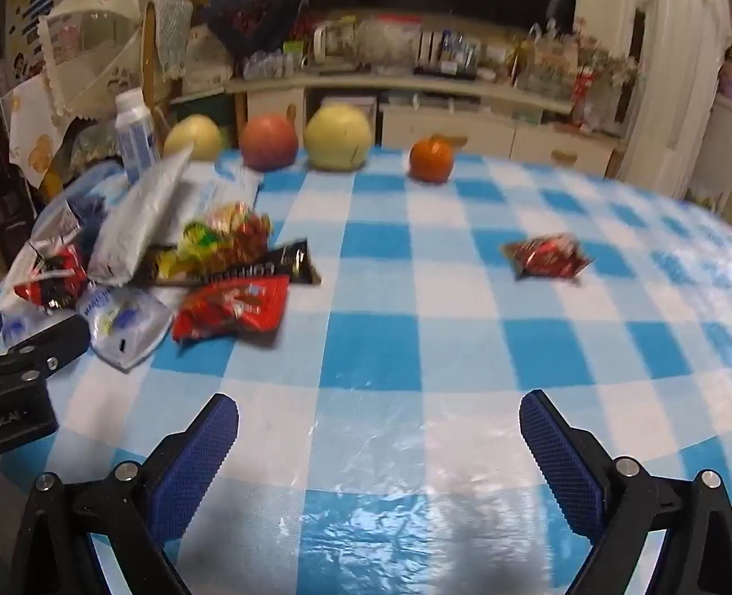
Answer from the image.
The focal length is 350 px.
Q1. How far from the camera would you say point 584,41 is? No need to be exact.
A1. 107 cm

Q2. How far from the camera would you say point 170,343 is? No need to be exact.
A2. 20 cm

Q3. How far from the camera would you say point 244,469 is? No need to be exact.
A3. 14 cm

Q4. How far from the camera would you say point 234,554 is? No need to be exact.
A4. 11 cm

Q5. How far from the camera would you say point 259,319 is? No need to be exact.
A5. 19 cm

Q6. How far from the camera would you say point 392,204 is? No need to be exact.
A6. 33 cm

